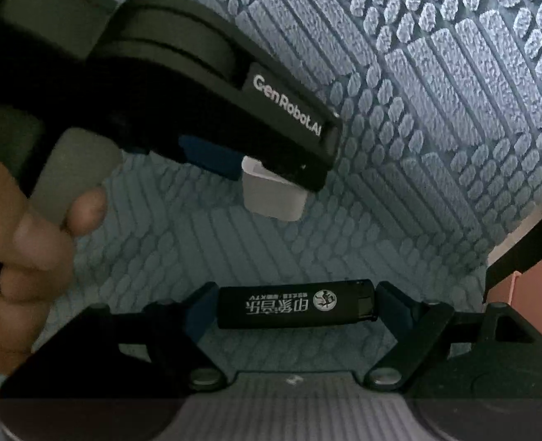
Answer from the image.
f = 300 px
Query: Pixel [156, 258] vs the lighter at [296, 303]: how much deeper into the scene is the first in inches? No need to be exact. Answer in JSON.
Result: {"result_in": 2}
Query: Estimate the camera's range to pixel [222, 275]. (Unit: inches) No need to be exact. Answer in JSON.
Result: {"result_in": 7}
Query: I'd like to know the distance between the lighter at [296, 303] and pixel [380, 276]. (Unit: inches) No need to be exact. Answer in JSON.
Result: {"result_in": 3}
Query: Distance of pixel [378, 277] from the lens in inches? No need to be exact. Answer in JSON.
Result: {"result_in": 7}
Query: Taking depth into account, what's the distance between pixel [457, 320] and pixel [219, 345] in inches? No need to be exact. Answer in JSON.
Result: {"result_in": 5}
